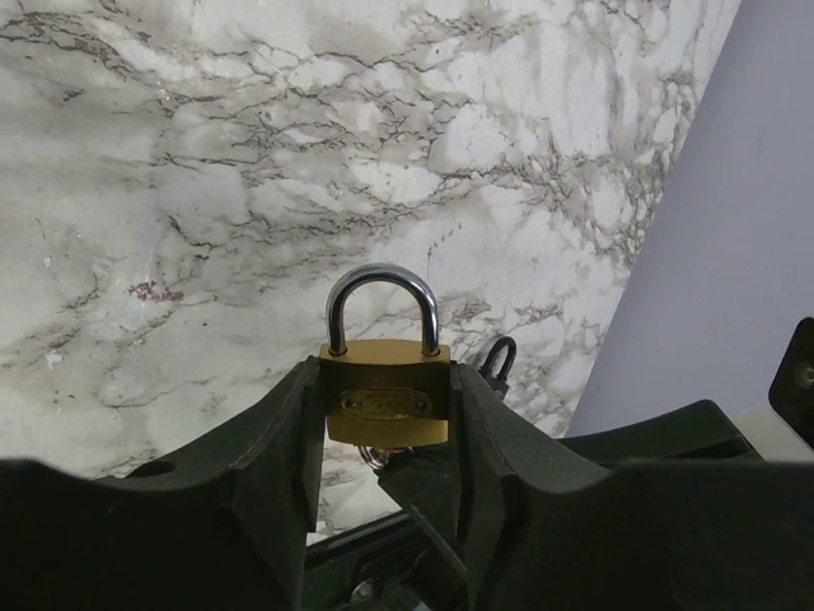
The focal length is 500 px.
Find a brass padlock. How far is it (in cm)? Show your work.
Pixel: (386, 387)
Endpoints: (384, 264), (384, 447)
Apparent span = 447 − 264 = 183 px
Real span ≈ 5.1 cm
Depth = focal length × real span ÷ apparent span = 500 × 5.1 ÷ 183 = 13.9 cm
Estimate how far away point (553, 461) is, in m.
0.08
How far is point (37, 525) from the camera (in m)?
0.04
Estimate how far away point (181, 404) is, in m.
0.27
